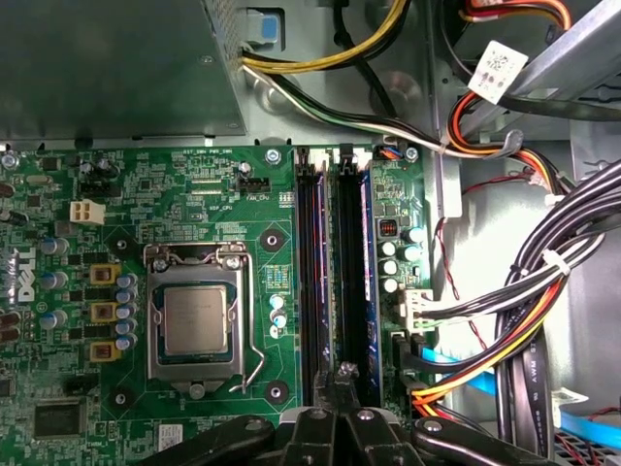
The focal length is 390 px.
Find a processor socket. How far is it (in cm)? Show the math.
Pixel: (195, 315)
Endpoints: (194, 287), (196, 354)
Size in pixels = √((196 - 194)² + (354 - 287)²) = 67 px
Physical size ≈ 3.2 cm
Distance = focal length · physical size / size in pixels = 390 · 3.2 / 67 = 18.6 cm
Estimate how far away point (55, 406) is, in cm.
18.3
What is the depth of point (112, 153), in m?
0.197
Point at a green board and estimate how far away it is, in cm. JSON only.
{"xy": [181, 198], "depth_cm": 19.6}
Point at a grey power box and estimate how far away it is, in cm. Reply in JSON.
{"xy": [95, 68], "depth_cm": 13.7}
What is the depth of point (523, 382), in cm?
14.5
